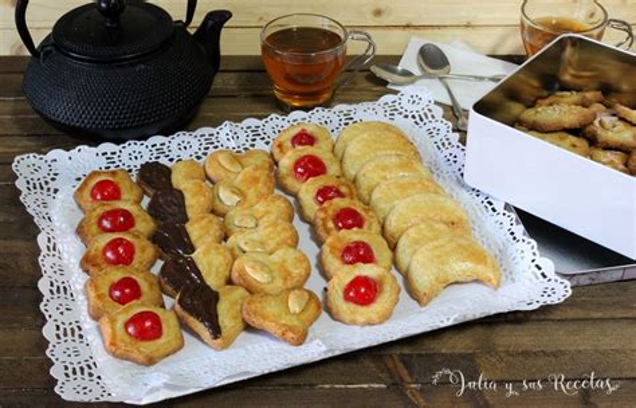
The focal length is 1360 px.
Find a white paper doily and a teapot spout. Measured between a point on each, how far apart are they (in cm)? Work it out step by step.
White paper doily: at (255, 346), depth ≈ 89.8 cm
Teapot spout: at (212, 35), depth ≈ 109.6 cm
Difference across the image ≈ 23.4 cm
Depth difference = 109.6 − 89.8 = 19.8 cm
Distance = √(difference across the image² + depth difference²) = √(23.4² + 19.8²) = 30.7 cm
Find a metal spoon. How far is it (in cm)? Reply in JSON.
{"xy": [411, 77], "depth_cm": 115.9}
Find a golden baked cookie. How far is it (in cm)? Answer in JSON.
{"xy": [448, 267], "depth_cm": 93.0}
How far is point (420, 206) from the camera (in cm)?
97.4
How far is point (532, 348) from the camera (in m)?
0.911
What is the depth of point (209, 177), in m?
1.034
